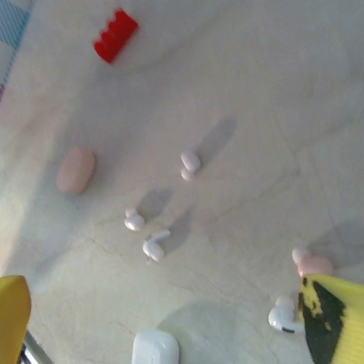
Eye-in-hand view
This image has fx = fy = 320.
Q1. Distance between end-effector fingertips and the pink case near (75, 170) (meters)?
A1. 0.306 m

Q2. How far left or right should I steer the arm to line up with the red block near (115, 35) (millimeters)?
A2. Left 58 mm

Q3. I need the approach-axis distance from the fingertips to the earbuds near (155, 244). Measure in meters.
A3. 0.171 m

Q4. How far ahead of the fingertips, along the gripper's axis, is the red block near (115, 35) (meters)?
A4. 0.371 m

